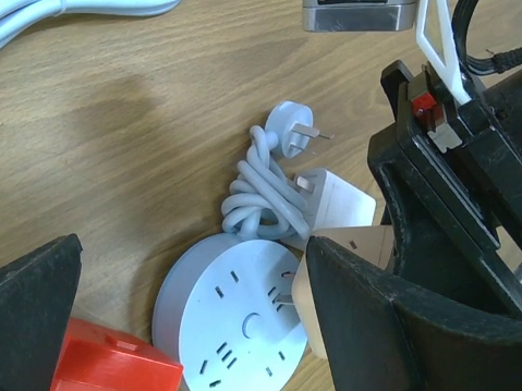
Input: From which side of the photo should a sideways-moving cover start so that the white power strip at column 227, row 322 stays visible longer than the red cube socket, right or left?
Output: left
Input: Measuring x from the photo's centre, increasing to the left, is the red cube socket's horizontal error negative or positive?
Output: positive
